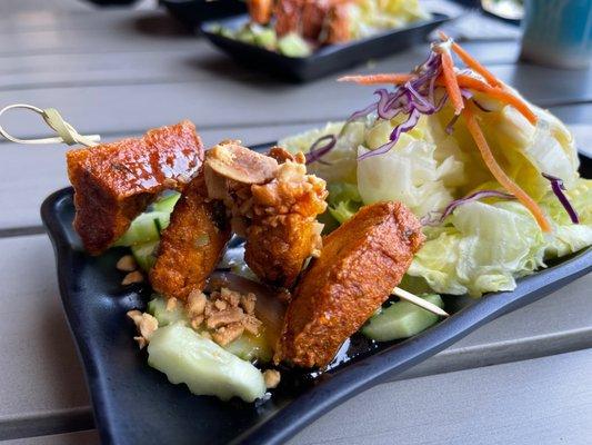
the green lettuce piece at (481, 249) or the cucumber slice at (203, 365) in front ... The cucumber slice
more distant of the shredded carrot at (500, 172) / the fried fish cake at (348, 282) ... The shredded carrot
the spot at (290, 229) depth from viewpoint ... 0.297 m
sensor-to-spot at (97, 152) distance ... 0.316 m
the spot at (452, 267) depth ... 0.339 m
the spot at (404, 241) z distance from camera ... 0.309 m
